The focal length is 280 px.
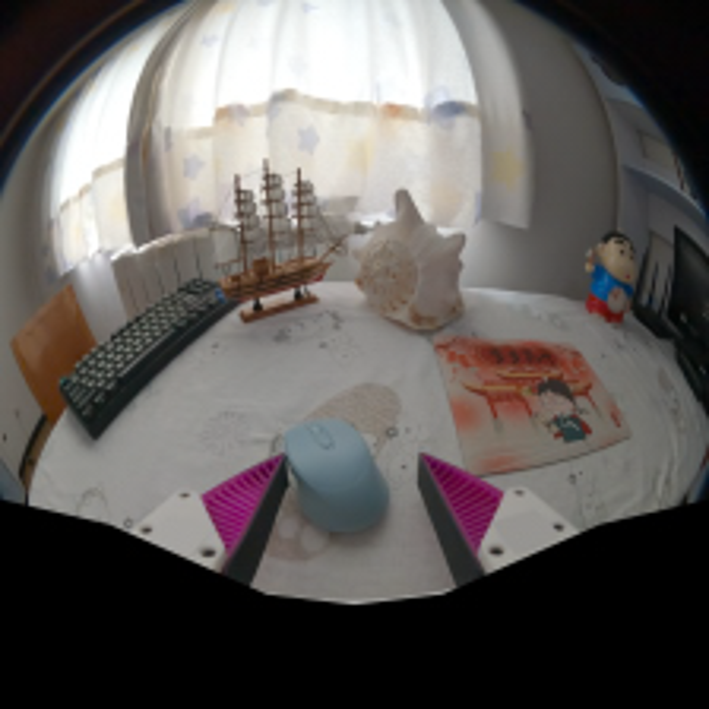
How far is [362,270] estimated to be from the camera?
0.41m

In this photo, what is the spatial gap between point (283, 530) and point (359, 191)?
0.70 meters

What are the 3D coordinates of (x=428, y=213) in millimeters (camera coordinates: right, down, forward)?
(169, -319, 559)

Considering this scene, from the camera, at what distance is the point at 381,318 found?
16.02 inches

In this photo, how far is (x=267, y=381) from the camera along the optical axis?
0.29 m

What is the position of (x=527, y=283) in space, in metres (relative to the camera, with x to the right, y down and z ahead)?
(0.515, -0.210, 0.693)

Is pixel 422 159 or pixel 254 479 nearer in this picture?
pixel 254 479

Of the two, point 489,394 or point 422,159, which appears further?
point 422,159

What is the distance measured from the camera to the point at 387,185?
54.3 cm

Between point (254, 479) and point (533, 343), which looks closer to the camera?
point (254, 479)

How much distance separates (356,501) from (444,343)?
0.852 ft

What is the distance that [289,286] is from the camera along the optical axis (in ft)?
1.33

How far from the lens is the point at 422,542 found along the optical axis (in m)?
0.15

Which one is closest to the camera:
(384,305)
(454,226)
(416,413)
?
(416,413)

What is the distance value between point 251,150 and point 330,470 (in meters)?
0.71

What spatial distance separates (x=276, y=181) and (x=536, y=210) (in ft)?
2.25

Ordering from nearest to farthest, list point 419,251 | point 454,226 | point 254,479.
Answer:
point 254,479 → point 419,251 → point 454,226

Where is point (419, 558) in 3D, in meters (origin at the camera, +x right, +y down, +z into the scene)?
(0.043, 0.138, 0.143)

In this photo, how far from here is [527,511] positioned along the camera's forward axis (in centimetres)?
7.4

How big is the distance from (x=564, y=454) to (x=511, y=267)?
637 millimetres

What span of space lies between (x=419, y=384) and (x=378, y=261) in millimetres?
196

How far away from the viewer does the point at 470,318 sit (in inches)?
16.29

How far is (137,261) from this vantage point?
24.27 inches
